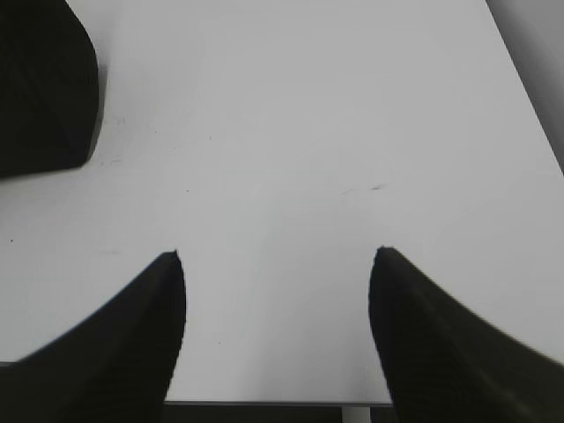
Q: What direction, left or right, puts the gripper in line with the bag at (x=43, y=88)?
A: Left for the bag at (x=43, y=88).
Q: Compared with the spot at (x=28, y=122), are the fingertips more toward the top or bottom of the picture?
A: The fingertips are closer to the bottom edge than the spot at (x=28, y=122).
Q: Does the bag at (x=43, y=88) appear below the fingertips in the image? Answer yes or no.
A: No.
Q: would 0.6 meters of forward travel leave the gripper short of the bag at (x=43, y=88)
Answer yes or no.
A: no
